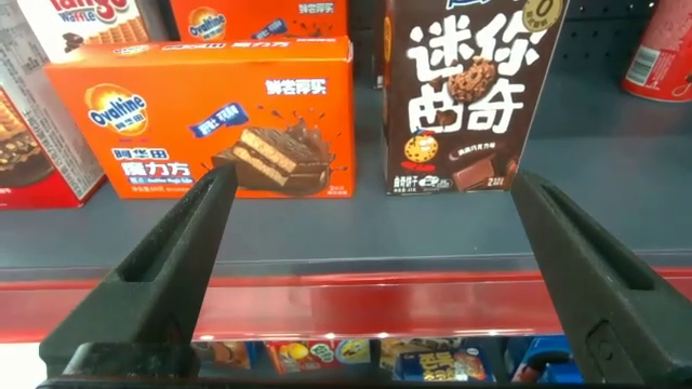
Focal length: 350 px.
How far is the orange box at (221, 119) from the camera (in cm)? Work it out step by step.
True size: about 17.7 cm
Edges: (77, 123), (353, 117)
Size in the image = sqrt((353 - 77)^2 + (123 - 117)^2) = 276 px
Depth = focal length * true size / size in the image = 350 * 17.7 / 276 = 22.4 cm
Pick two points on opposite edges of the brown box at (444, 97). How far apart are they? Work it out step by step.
True size: about 9.2 cm
Edges: (384, 97), (539, 97)
Size in the image = 539 - 384 = 155 px
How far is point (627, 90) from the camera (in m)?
0.364
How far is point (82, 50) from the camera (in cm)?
21.1
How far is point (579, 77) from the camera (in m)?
0.404
